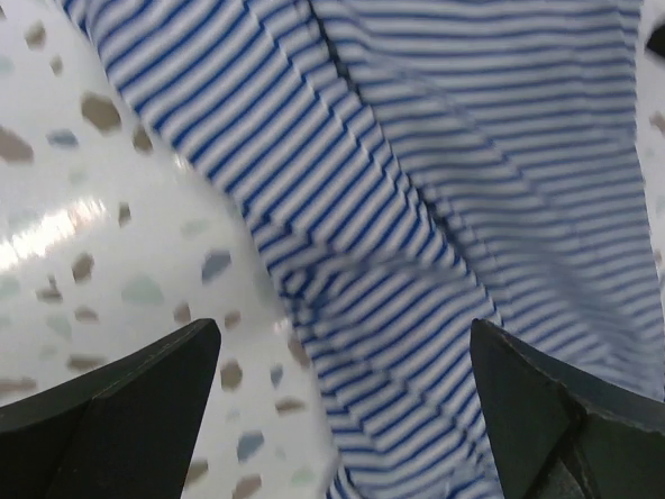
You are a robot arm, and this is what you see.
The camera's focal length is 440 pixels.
(1) whats the distance gripper tips -> the striped cloth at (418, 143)
Give it in m.
Solution: 0.124 m.
